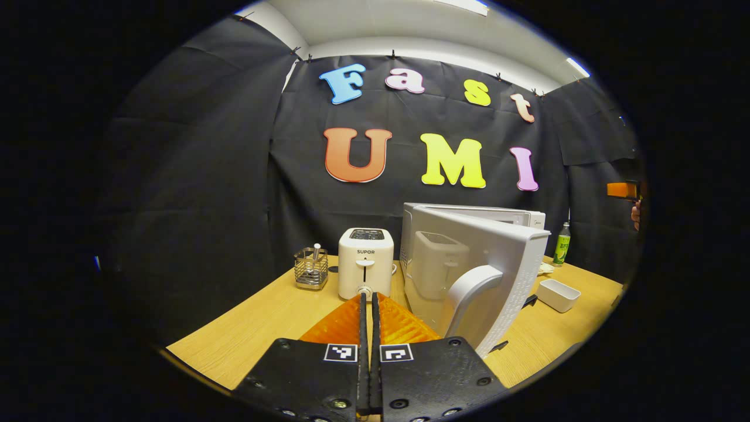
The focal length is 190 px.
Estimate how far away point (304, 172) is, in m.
0.778
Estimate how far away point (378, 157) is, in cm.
79.7
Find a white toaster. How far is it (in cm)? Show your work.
Location: (365, 244)
Edge pixels: (338, 263), (392, 265)
Size in the image = √((392 - 338)² + (265 - 263)²) = 54 px
True size ≈ 11.3 cm
Distance = focal length × true size / size in the image = 190 × 11.3 / 54 = 39.8 cm
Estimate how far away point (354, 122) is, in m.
0.793
